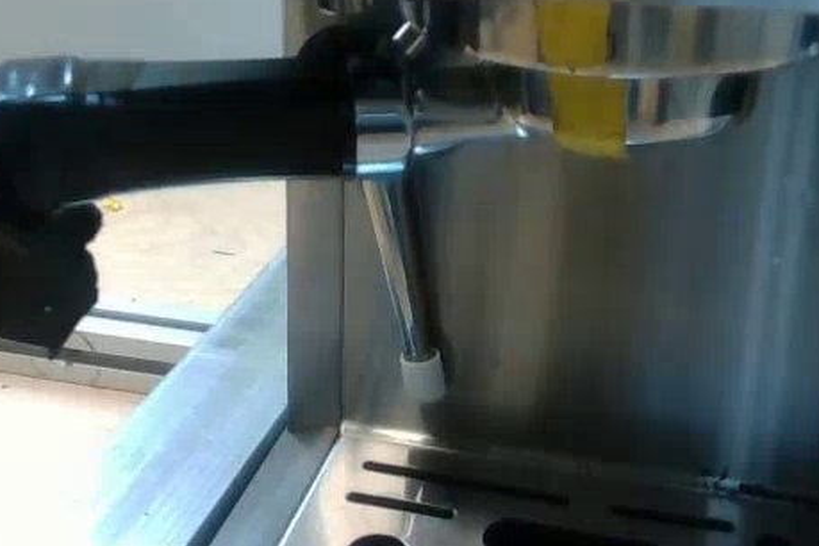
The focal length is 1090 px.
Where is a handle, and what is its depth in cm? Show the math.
Pixel: (75, 127)
Opposite edges: (161, 63), (171, 184)
Size in the image = sqrt((171 - 161)**2 + (184 - 63)**2) = 121 px
Physical size ~ 2.5 cm
Depth = focal length * physical size / size in the image = 1090 * 2.5 / 121 = 22.5 cm
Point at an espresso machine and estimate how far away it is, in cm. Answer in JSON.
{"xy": [641, 270], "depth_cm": 31.6}
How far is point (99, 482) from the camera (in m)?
0.351
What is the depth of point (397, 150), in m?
0.235
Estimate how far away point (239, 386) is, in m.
0.406
